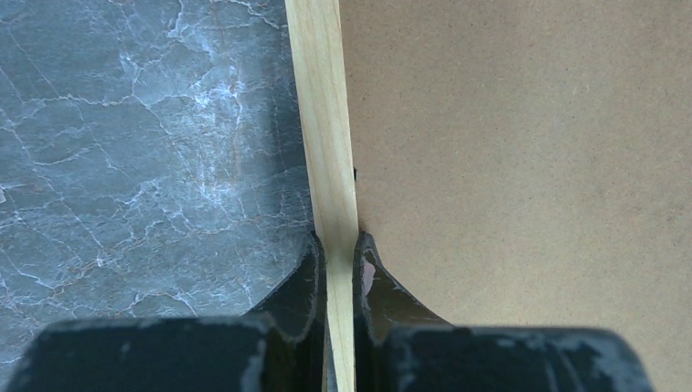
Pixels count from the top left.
Question: Range to the spot at (37, 142)?
Answer: 5.1 in from the camera.

Question: How far does the camera sit from the spot at (443, 281)?
Answer: Looks like 6.5 in.

Question: please estimate depth for the spot at (612, 255)
Answer: It's roughly 6.7 in from the lens.

Question: please estimate depth for the spot at (151, 244)
Answer: 5.9 in.

Question: What's the distance from my viewpoint to the spot at (32, 241)?
Answer: Estimated at 5.6 in.

Question: Is distance camera to the spot at (431, 187) smaller than 10 in? (yes/no)
Answer: Yes.

Question: Looking at this photo, what's the depth of the spot at (189, 310)?
Answer: About 6.4 in from the camera.

Question: How far is the spot at (151, 244) located from the spot at (37, 142)?
Answer: About 2.0 in apart.

